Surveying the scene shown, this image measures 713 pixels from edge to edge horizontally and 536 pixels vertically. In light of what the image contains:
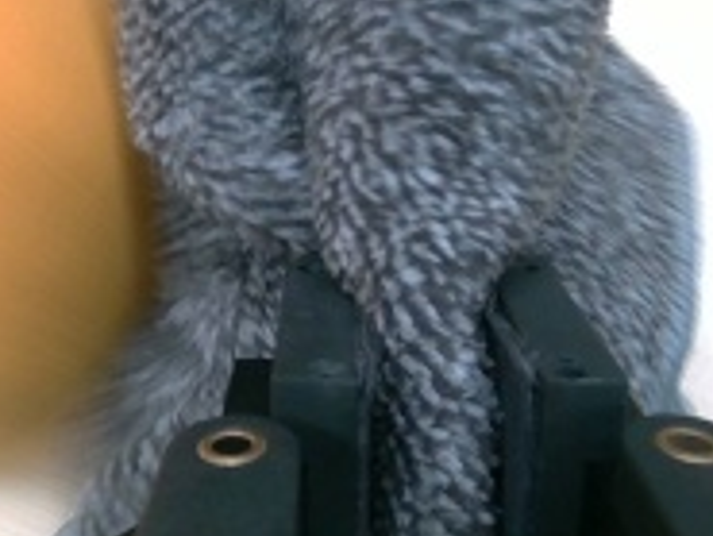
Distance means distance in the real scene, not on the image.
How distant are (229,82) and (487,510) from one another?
0.053 meters

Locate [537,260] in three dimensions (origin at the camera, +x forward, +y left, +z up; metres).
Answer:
(0.096, -0.021, 0.001)

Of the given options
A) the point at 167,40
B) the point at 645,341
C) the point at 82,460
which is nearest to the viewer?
the point at 167,40

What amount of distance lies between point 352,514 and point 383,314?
0.066 ft

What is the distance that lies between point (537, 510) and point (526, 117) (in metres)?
0.038

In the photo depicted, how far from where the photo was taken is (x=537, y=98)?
0.085 metres

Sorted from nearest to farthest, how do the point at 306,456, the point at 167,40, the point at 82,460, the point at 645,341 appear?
the point at 306,456, the point at 167,40, the point at 645,341, the point at 82,460

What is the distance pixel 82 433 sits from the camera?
153 mm

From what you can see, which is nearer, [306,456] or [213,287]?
[306,456]

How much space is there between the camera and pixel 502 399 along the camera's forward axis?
81 millimetres

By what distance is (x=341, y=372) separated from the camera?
0.075 metres

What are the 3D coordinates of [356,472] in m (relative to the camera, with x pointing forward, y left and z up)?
(0.074, 0.000, -0.018)

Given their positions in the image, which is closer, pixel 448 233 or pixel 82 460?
pixel 448 233

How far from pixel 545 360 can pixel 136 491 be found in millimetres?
48

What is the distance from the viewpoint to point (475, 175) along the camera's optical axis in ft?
0.278

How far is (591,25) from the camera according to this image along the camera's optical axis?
8.5cm

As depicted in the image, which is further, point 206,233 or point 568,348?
point 206,233

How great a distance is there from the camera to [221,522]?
6.1 centimetres

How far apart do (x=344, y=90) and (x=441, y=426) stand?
35 mm

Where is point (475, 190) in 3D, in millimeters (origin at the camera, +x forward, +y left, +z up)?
(85, -12, 8)

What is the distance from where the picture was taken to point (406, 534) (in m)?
0.081

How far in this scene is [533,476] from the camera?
7.5 cm
